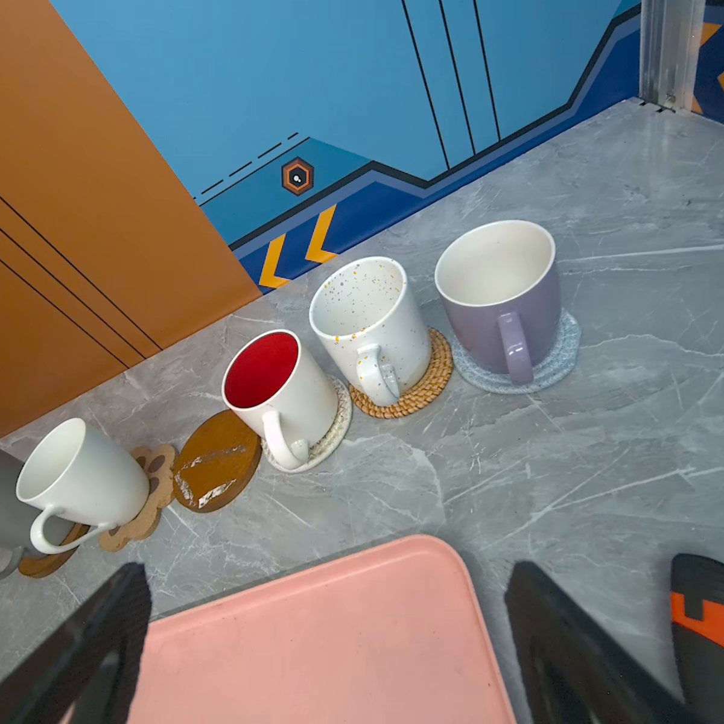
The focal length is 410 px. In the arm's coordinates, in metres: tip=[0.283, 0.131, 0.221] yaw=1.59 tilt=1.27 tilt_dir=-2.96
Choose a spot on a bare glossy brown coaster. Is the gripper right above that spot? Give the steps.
Bare glossy brown coaster: pixel (218, 461)
Where the gripper would land: (498, 686)
Gap right in the image ~ -0.236 m
Gap up in the image ~ 0.193 m
Image right, in the arm's axes = (cos(yaw), sin(yaw)) = (cos(1.59), sin(1.59)) = (-0.019, 1.000)
Image up, in the arm's axes = (-sin(yaw), cos(yaw)) = (-1.000, -0.019)
Move = gap right * image right + gap up * image up = -0.236 * (-0.019, 1.000) + 0.193 * (-1.000, -0.019) = (-0.189, -0.240) m
Goal = tip + move = (0.283, 0.131) + (-0.189, -0.240) = (0.094, -0.109) m
Distance to move = sqrt((-0.189)**2 + (-0.240)**2) = 0.305 m
Lined up (within 0.02 m)? 0.305 >= 0.02, so no
